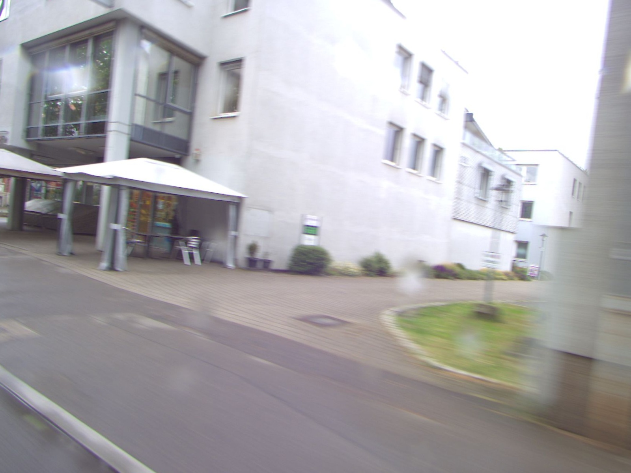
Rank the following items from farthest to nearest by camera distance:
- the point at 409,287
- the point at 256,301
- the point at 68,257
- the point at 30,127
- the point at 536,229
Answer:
the point at 536,229 → the point at 30,127 → the point at 409,287 → the point at 68,257 → the point at 256,301

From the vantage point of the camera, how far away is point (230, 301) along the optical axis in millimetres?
7442

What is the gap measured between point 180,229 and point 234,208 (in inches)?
101

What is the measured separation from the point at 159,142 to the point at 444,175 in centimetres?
1362

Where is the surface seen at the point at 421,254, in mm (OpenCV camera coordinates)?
(5390, 897, 19374)

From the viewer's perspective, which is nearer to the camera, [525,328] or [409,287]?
[525,328]

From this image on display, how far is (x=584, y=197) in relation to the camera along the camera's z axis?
3.20 m

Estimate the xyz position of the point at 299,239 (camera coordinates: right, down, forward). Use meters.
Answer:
(-0.56, 0.11, 13.83)

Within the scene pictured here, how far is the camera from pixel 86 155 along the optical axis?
56.8 ft

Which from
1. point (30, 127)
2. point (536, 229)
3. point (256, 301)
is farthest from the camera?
point (536, 229)

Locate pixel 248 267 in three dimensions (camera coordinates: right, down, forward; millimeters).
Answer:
(-2077, 926, 12333)

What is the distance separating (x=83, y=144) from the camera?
1433 centimetres

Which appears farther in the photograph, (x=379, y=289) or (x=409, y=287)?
(x=409, y=287)

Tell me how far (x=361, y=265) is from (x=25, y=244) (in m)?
10.8

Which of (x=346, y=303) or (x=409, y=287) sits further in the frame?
(x=409, y=287)

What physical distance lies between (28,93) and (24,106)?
0.88 metres

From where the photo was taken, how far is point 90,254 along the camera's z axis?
444 inches

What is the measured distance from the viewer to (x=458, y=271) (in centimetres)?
2013

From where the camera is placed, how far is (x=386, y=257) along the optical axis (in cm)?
1741

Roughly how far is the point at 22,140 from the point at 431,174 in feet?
60.9

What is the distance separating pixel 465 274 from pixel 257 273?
1313 centimetres

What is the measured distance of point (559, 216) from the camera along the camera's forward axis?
3487cm

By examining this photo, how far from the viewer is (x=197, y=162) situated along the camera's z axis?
1362 centimetres
